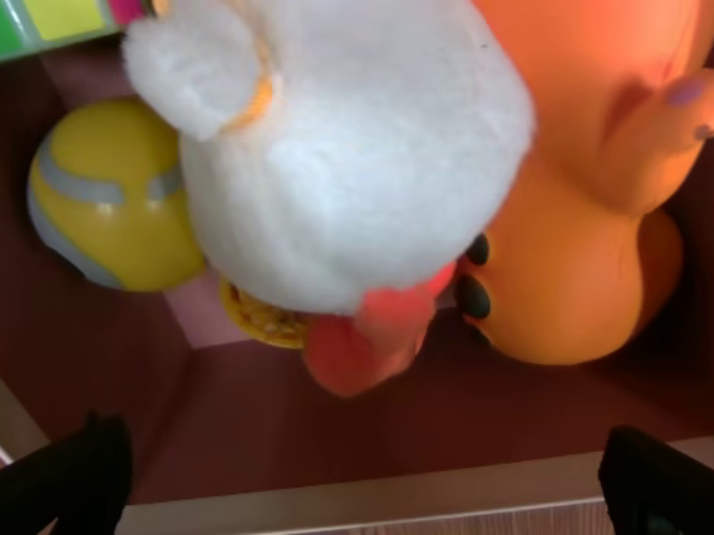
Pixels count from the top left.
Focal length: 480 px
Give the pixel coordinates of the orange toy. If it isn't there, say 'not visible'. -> (592, 254)
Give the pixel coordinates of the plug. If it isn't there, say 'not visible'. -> not visible
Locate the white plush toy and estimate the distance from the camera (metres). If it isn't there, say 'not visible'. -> (325, 134), 0.083 metres
